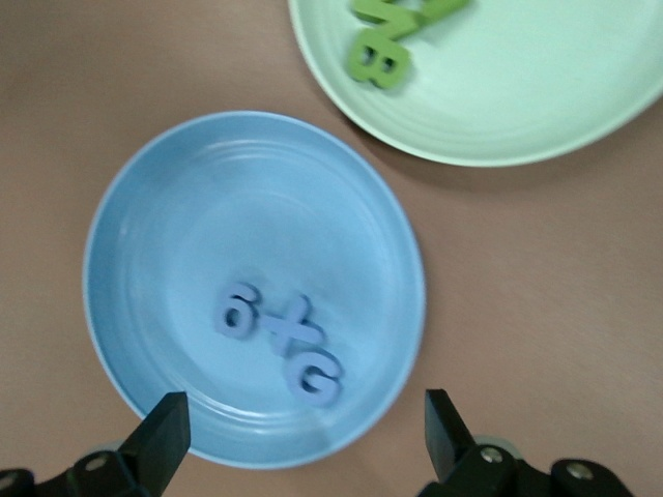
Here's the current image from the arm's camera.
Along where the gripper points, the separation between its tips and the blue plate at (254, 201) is 3.5 inches.
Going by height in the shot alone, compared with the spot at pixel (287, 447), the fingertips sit higher.
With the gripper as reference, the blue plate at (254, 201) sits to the left.
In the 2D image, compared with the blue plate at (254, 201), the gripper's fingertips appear lower.
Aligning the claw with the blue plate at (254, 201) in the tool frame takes 1.4 inches left and 3.1 inches up.
